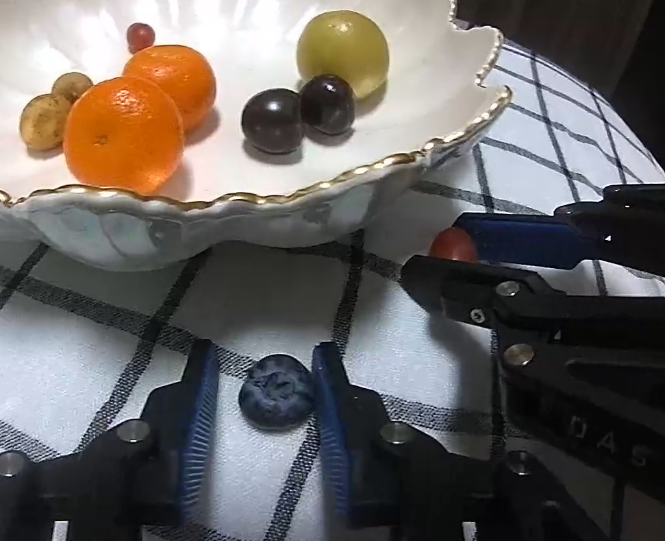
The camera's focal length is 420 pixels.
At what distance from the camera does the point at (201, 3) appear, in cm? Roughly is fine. ~24 cm
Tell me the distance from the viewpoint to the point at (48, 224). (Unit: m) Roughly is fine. ~0.07 m
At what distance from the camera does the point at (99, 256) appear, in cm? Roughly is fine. ~9 cm
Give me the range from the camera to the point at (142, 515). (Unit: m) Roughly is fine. ~0.06 m
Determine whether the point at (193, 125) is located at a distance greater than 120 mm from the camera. Yes
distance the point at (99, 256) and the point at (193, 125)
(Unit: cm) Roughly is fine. ~10 cm
